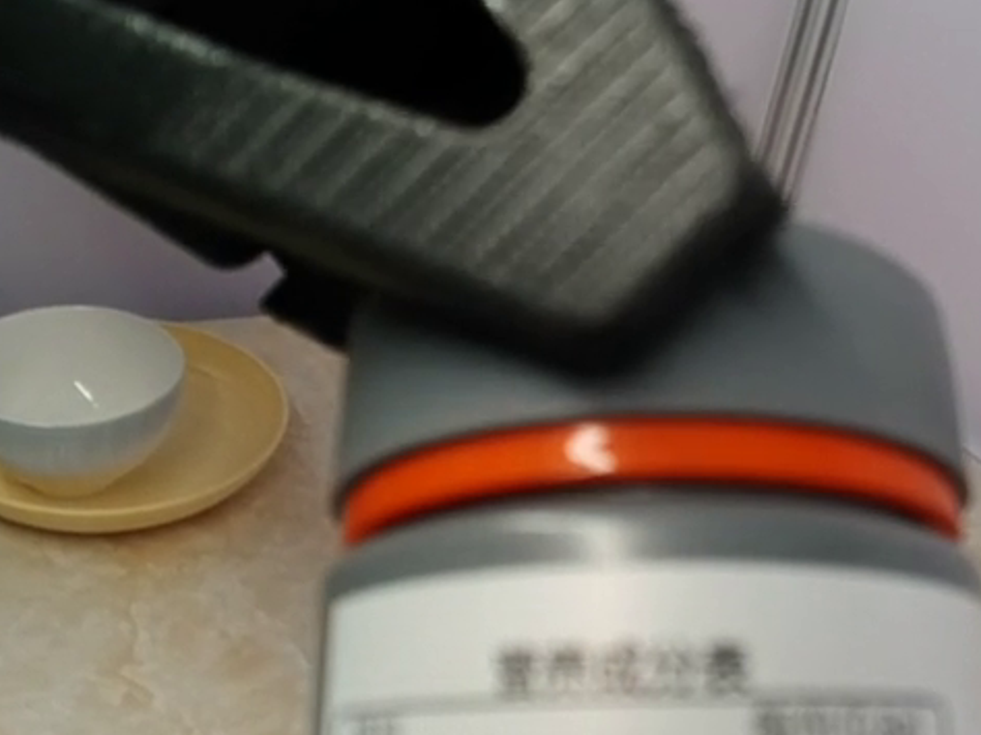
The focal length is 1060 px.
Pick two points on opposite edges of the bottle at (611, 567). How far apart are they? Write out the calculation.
Real size ≈ 4.0 cm
Endpoints: (338, 567), (971, 567)
Apparent size = 971 − 338 = 633 px
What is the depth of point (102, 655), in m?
0.421
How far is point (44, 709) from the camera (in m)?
0.389
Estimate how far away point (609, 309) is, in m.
0.060
